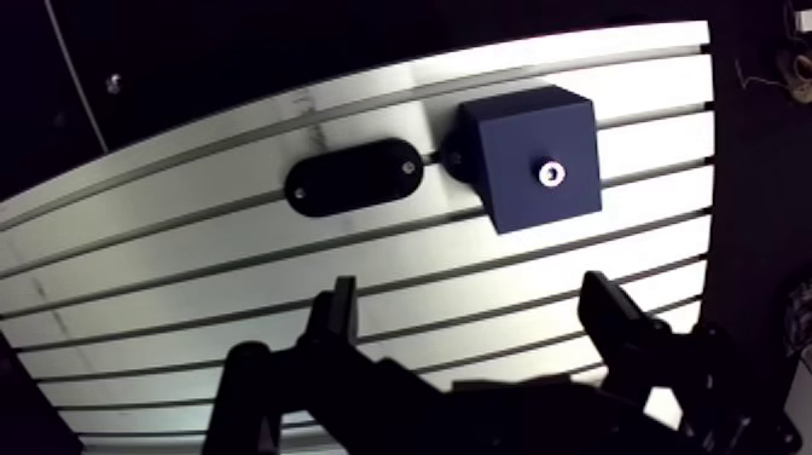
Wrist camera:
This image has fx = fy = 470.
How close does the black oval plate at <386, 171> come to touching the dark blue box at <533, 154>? 1.2 inches
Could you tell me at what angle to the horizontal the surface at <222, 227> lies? 0°
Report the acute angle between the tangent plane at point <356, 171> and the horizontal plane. 6°
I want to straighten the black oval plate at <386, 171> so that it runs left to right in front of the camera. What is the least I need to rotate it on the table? 11°
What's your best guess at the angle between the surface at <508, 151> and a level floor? 2°
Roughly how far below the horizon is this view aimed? 65°
